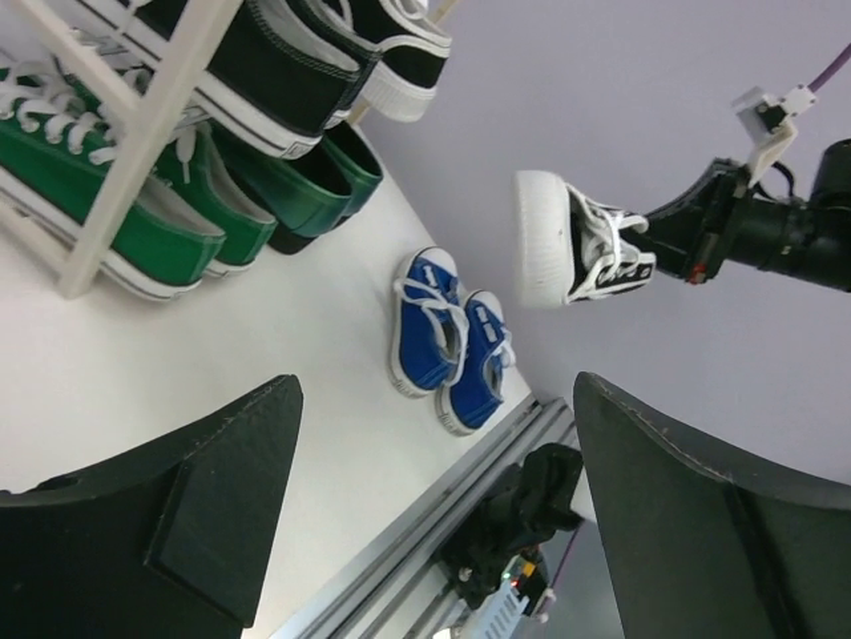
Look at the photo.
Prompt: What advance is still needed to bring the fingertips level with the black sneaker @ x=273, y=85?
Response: About 9.4 in

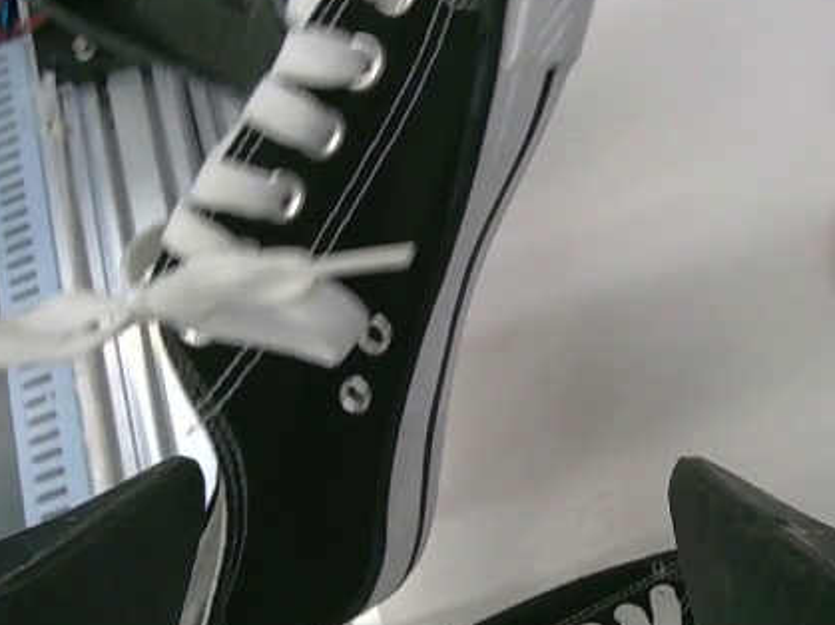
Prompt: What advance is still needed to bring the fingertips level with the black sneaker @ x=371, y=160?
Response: About 2.3 in

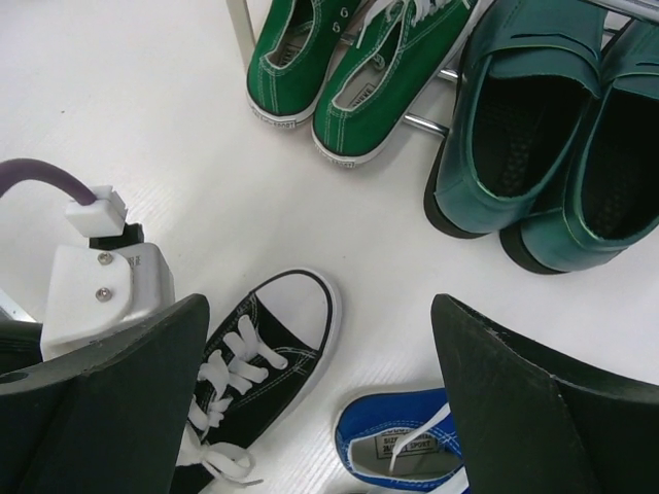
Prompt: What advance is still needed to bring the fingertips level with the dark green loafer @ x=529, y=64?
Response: About 8.4 in

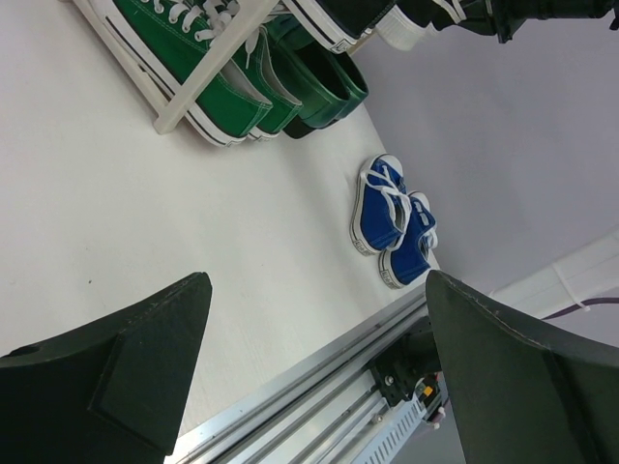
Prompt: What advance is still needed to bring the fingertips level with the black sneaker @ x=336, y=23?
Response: About 11.1 in

